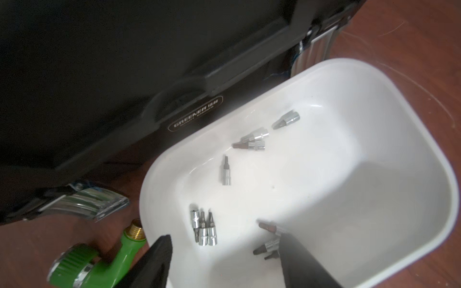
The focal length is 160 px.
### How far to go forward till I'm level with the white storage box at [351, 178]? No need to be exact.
About 4 in

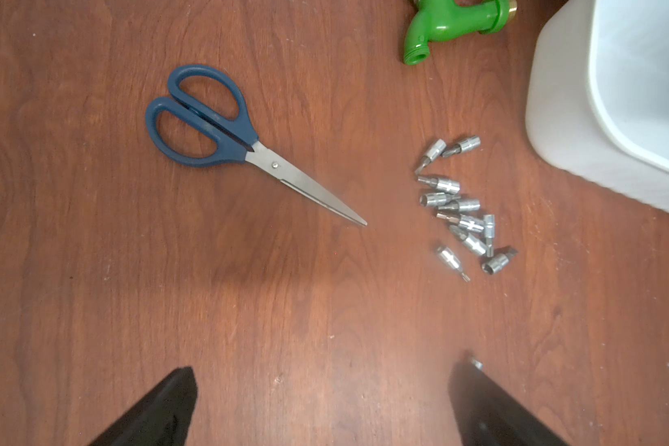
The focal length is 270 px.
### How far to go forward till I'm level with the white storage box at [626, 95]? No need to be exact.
About 9 in

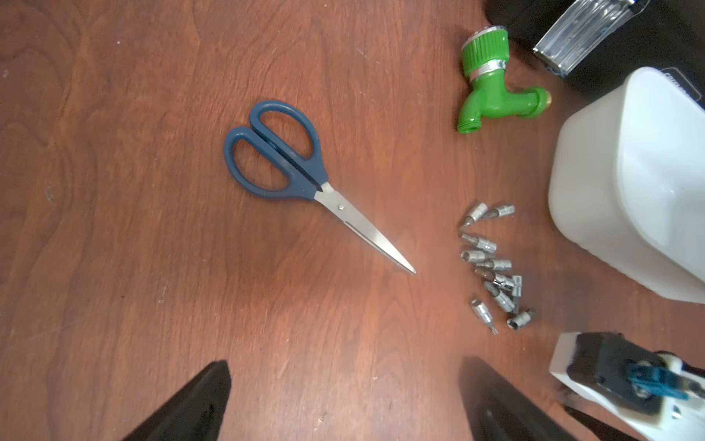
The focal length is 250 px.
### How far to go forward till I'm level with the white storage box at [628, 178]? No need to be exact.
About 5 in

